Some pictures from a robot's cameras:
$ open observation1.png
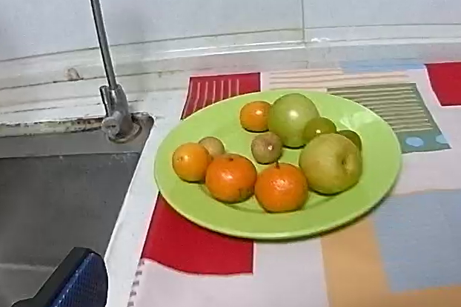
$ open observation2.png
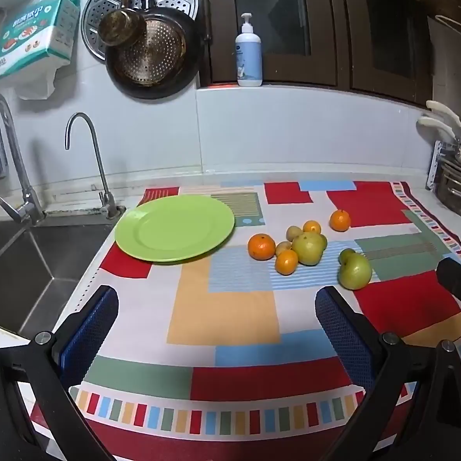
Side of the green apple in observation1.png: right.
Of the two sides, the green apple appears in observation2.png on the right.
